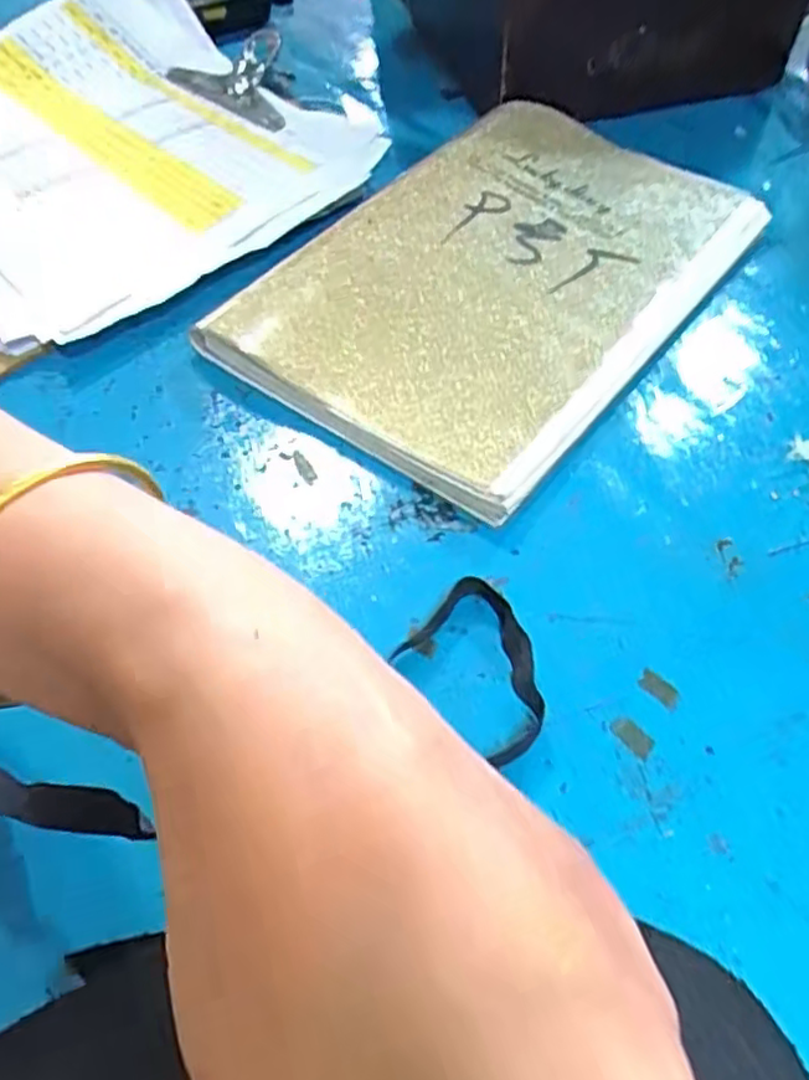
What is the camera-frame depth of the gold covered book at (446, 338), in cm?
37.5
